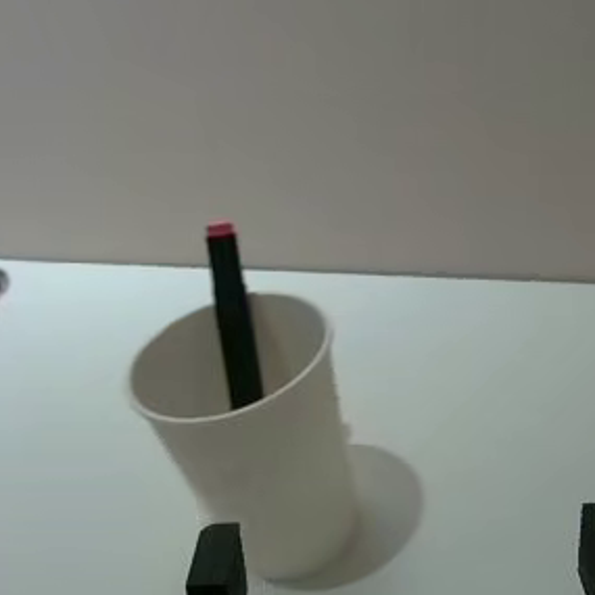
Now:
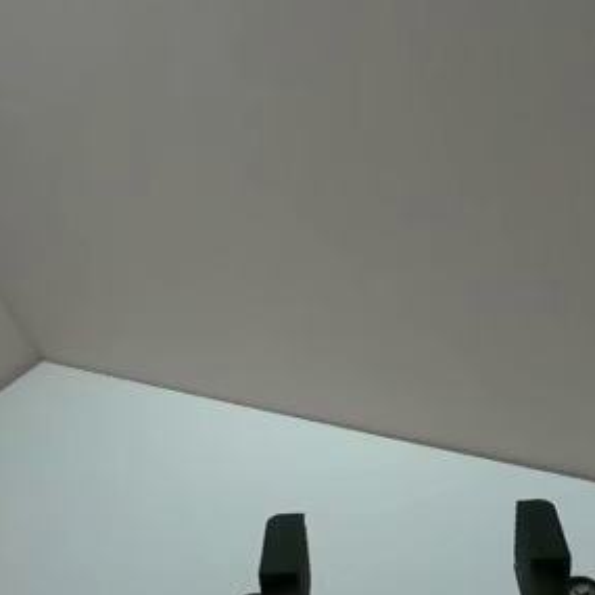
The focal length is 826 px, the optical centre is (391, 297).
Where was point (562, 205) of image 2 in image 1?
[271, 38]
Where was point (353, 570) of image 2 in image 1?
[109, 353]
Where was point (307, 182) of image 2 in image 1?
[58, 29]
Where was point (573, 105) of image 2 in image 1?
out of view
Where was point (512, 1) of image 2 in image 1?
out of view
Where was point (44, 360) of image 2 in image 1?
out of view
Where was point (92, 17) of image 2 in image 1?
out of view
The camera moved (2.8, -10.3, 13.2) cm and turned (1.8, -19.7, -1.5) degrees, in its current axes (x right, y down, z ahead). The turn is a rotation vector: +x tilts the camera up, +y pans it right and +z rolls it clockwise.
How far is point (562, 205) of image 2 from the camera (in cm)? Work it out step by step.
Same point in image 1: (271, 38)
Lens distortion: small
With the camera's turn undone = (271, 38) rotated by (-1.8, 19.7, 1.5) degrees = (564, 64)
Parallax in y = 64 - 205 = -141 px
Pixels from centre = 64 - 297 = -233 px
Depth = (focal length · move down - pixels from centre · move ahead) / parallax = (826 · (-10.3) - (-233) · 13.2) / (-141) = (-8507.8 - (-3075.6)) / (-141) = -5432.2 / (-141) = 38.5 cm
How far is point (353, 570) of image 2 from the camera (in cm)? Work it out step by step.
Same point in image 1: (109, 353)
Lens distortion: small
With the camera's turn undone = (109, 353) rotated by (-1.8, 19.7, 1.5) degrees = (401, 372)
Parallax in y = 372 - 570 = -198 px
Pixels from centre = 372 - 297 = 75 px
Depth = (focal length · move down - pixels from centre · move ahead) / parallax = (826 · (-10.3) - 75 · 13.2) / (-198) = (-8507.8 - 990) / (-198) = -9497.8 / (-198) = 48.0 cm
